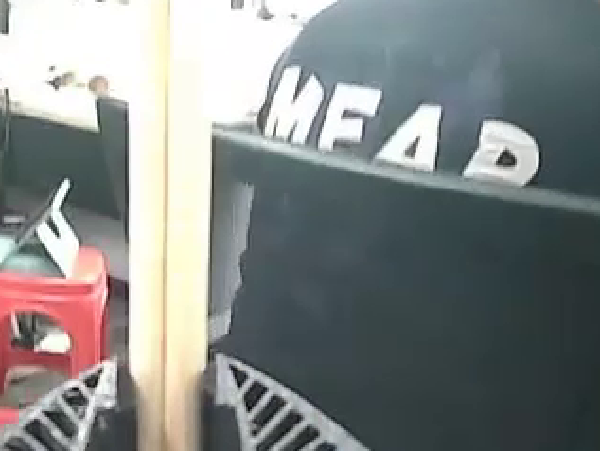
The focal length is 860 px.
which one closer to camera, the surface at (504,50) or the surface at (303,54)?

The surface at (504,50).

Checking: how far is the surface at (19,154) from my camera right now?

1948 millimetres.

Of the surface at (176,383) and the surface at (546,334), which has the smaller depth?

The surface at (176,383).

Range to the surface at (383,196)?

546 millimetres.

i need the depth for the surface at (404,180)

537 millimetres.

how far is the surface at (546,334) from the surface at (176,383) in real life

434 millimetres.

